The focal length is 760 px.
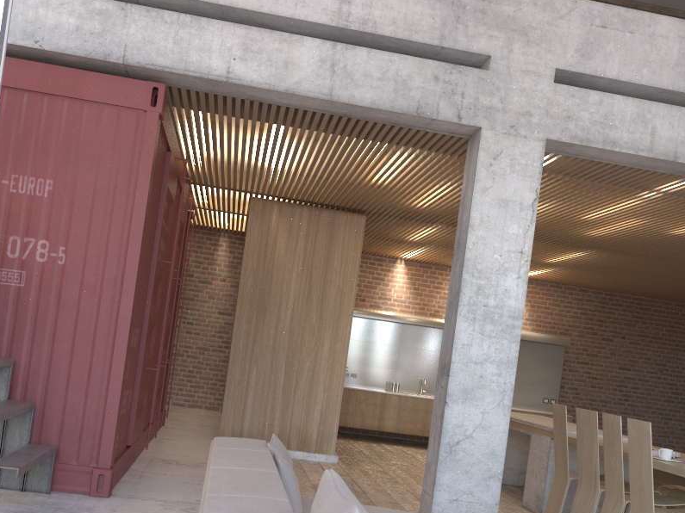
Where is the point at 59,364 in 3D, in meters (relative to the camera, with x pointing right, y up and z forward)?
(-2.07, -0.79, 5.44)

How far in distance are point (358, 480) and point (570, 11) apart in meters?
5.11

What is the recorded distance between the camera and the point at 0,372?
17.3 feet

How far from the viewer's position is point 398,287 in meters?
13.8

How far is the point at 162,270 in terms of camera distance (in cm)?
726

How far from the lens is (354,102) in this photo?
19.2 feet

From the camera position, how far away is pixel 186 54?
572 cm

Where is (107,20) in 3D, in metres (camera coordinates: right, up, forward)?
(-1.70, 1.70, 5.66)

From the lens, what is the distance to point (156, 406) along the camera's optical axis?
8506 millimetres

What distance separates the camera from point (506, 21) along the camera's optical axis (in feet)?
20.1

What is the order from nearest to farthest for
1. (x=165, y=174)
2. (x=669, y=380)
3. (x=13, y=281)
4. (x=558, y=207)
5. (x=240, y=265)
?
(x=13, y=281)
(x=165, y=174)
(x=558, y=207)
(x=240, y=265)
(x=669, y=380)

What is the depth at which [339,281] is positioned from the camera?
9.65 m

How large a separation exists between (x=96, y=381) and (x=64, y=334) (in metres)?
0.42

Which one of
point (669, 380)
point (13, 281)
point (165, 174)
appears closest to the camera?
point (13, 281)

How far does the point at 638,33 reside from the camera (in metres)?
6.27

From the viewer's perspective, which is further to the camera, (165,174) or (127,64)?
(165,174)

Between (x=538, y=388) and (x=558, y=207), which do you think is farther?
(x=538, y=388)

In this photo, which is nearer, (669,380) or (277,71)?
(277,71)

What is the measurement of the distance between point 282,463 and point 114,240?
2.61 metres

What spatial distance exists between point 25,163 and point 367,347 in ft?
27.6

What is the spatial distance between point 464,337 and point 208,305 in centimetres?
820

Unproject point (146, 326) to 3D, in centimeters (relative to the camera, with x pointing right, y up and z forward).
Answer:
(-172, -61, 657)

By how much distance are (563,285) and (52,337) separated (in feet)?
35.6
